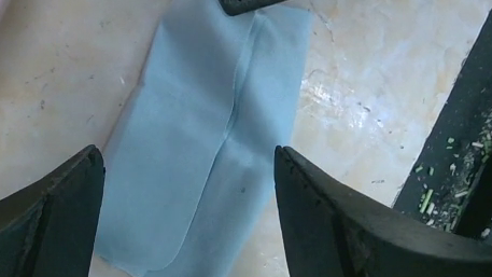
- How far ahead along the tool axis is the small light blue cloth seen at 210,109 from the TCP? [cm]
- About 2.8 centimeters.
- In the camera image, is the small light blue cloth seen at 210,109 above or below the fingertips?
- Above.
